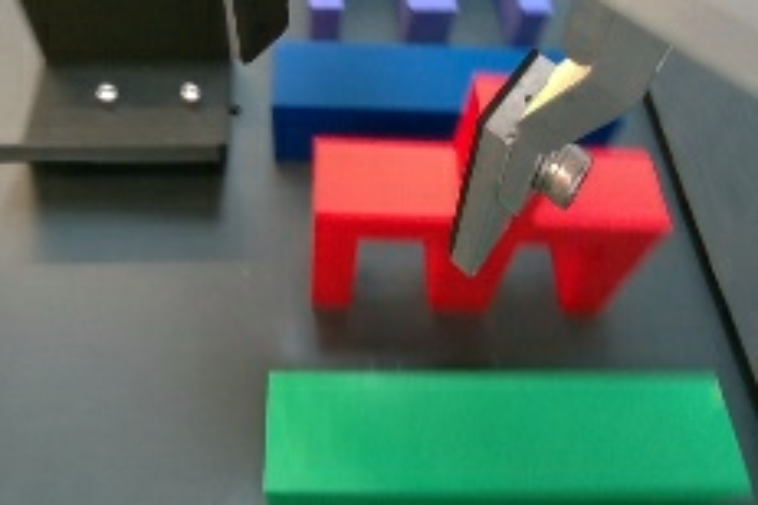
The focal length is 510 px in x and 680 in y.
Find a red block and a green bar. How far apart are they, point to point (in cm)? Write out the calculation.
Red block: pixel (398, 191), depth ≈ 22.1 cm
Green bar: pixel (336, 444), depth ≈ 20.8 cm
Difference in the image plane ≈ 8.2 cm
Depth difference = 22.1 - 20.8 = 1.3 cm
Total distance = √(difference in the image plane² + depth difference²) = √(8.2² + 1.3²) = 8.3 cm
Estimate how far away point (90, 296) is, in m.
0.268
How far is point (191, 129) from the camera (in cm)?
30.7
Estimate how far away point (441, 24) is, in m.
0.332
